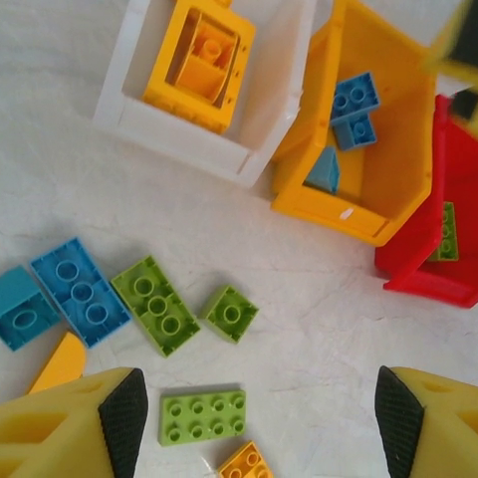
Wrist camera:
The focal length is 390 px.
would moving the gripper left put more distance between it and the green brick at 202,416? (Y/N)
N
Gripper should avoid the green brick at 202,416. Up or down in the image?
up
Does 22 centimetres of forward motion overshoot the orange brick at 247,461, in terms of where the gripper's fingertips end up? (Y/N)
Y
